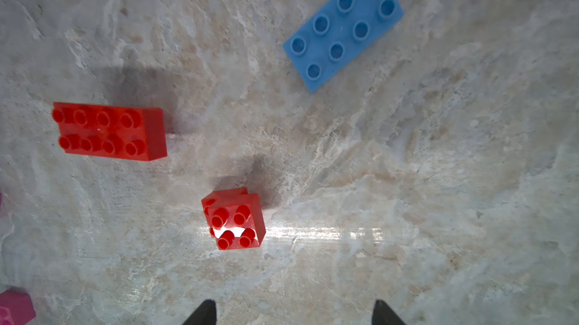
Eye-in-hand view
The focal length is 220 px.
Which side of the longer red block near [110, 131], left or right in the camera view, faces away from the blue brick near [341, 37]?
left

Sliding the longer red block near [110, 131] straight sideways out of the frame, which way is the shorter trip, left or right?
left

